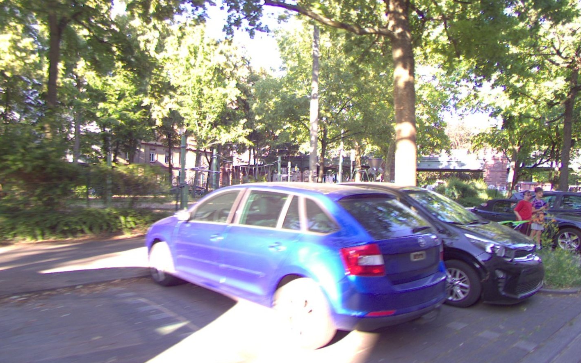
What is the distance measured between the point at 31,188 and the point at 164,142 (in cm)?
4317

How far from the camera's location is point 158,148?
182ft

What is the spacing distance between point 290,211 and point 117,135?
19.4m

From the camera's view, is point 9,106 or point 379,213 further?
point 9,106

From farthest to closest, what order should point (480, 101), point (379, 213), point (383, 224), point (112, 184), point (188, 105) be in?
point (480, 101), point (188, 105), point (112, 184), point (379, 213), point (383, 224)

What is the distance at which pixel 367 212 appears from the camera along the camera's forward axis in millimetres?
3706

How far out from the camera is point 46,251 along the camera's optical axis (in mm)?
6643

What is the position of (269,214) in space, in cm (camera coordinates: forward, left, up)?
(417, 22, -33)

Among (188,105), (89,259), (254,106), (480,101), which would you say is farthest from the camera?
(480,101)

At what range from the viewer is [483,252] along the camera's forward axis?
513cm

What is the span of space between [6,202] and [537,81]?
19.7m

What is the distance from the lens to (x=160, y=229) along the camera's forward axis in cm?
543

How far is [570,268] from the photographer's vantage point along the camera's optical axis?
6.81 meters

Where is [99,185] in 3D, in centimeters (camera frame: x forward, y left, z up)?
(930, 456, -9)

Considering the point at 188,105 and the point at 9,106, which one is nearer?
the point at 188,105

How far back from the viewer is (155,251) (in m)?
5.64

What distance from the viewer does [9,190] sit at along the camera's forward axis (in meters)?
7.69

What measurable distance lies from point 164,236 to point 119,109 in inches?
742

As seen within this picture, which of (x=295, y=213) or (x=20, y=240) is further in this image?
(x=20, y=240)

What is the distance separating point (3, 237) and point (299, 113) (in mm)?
15370

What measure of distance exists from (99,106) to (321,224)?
2131cm

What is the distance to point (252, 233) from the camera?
4189 mm

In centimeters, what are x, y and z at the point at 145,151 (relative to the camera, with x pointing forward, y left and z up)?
(5332, 1960, 384)
